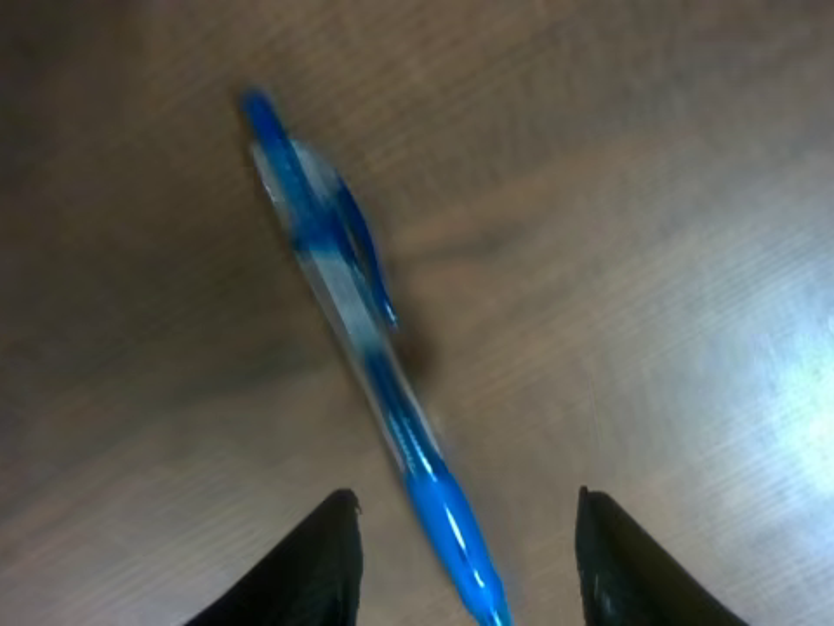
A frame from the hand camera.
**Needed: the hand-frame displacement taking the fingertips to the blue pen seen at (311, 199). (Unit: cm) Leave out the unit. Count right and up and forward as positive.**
[-3.6, +4.1, +5.4]

